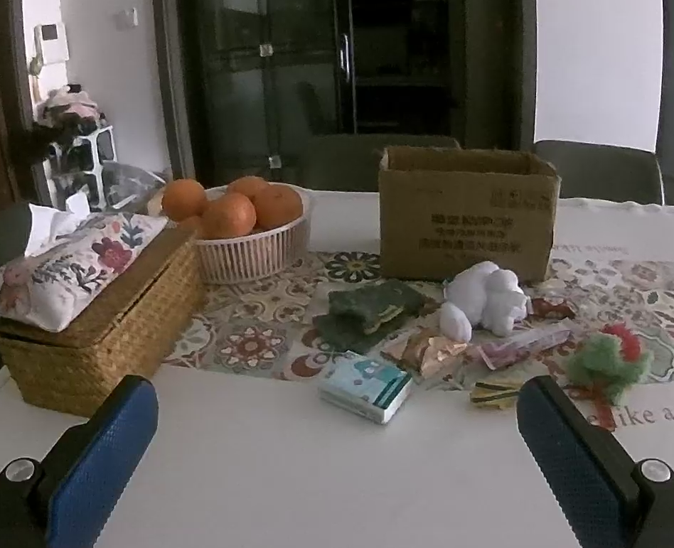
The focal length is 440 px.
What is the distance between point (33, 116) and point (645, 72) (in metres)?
2.667

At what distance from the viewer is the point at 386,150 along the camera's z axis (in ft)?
2.085

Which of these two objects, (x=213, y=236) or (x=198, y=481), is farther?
(x=213, y=236)

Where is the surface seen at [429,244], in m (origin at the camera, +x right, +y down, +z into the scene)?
(0.119, -0.037, 0.556)

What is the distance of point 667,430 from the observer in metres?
0.309

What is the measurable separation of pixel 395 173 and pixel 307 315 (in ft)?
0.671

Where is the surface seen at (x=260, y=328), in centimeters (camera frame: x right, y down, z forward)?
(-9.0, 6.5, 50.9)

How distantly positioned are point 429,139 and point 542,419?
34.78 inches

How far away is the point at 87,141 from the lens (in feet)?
5.335

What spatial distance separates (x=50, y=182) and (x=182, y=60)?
2.786 feet

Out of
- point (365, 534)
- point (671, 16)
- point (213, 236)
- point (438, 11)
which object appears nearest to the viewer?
point (365, 534)

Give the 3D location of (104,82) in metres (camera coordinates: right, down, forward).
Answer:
(-1.101, -0.889, 1.707)

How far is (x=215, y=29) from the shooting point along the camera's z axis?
1638mm

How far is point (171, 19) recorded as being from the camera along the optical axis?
1559 mm

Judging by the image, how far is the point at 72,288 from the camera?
0.350 meters

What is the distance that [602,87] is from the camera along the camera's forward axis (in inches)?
54.80

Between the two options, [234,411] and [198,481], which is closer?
[198,481]

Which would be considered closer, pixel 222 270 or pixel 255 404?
pixel 255 404

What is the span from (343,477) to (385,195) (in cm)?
34.0

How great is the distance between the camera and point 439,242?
0.552 m

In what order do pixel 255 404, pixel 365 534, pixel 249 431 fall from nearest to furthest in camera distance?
1. pixel 365 534
2. pixel 249 431
3. pixel 255 404

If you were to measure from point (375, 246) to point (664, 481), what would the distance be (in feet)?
2.085

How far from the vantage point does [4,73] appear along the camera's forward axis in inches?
54.36
